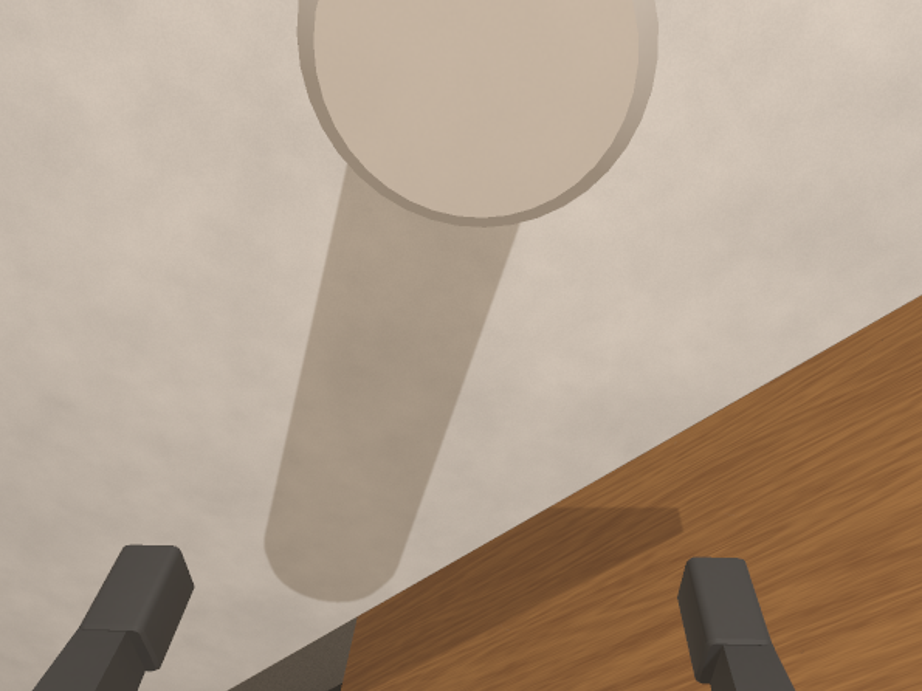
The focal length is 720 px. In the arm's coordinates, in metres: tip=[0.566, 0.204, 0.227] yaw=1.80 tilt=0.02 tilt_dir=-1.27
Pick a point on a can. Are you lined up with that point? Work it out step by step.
Can: pixel (479, 98)
Going straight down, the gripper lands at: (490, 161)
Gap right in the picture ≈ 0.004 m
Gap up in the picture ≈ 0.057 m
Picture right, in the arm's axes = (cos(yaw), sin(yaw)) = (cos(1.80), sin(1.80)) = (-0.227, 0.974)
Picture up, in the arm's axes = (-sin(yaw), cos(yaw)) = (-0.974, -0.227)
Move = gap right * picture right + gap up * picture up = 0.004 * (-0.227, 0.974) + 0.057 * (-0.974, -0.227) = (-0.056, -0.009) m
Target = tip + move = (0.566, 0.204) + (-0.056, -0.009) = (0.510, 0.195) m
Distance to move = sqrt((-0.056)^2 + (-0.009)^2) = 0.057 m
Lined up (within 0.02 m)? 0.057 >= 0.02, so no
